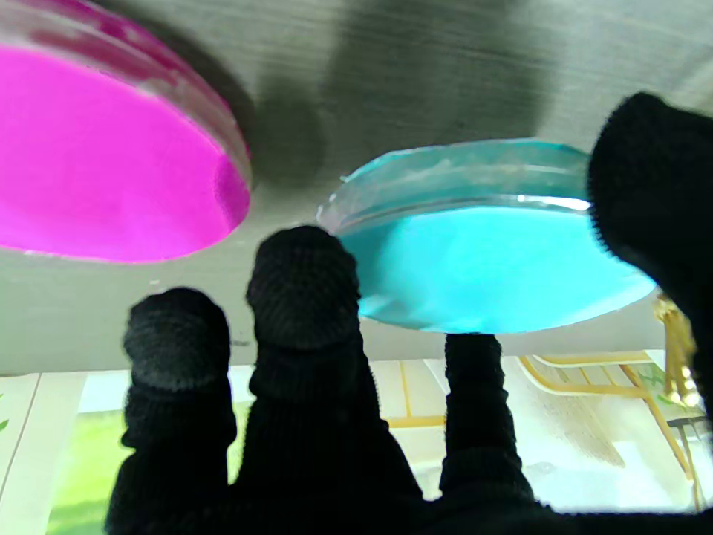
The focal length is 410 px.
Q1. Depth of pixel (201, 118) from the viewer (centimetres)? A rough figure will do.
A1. 9

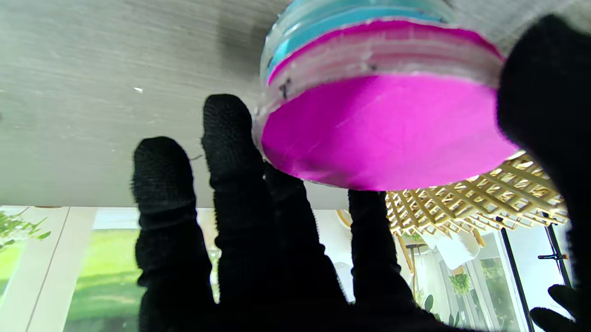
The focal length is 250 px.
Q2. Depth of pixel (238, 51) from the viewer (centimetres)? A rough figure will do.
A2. 12

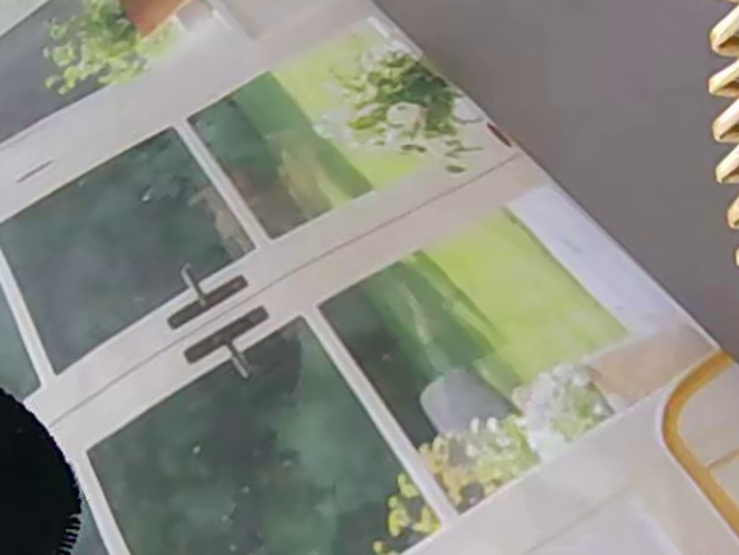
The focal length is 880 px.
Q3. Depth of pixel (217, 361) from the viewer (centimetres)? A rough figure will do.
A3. 71

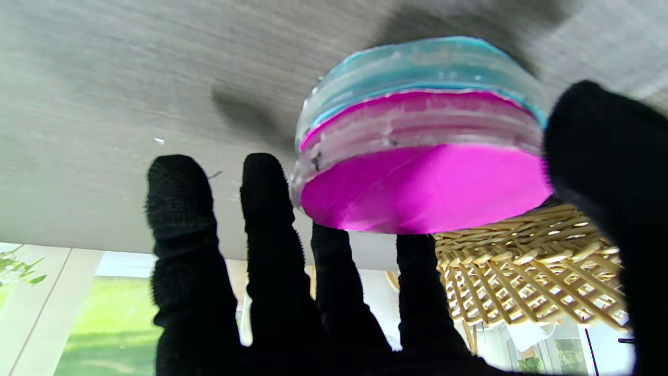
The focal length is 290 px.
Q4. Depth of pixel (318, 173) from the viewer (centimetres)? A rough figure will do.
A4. 8

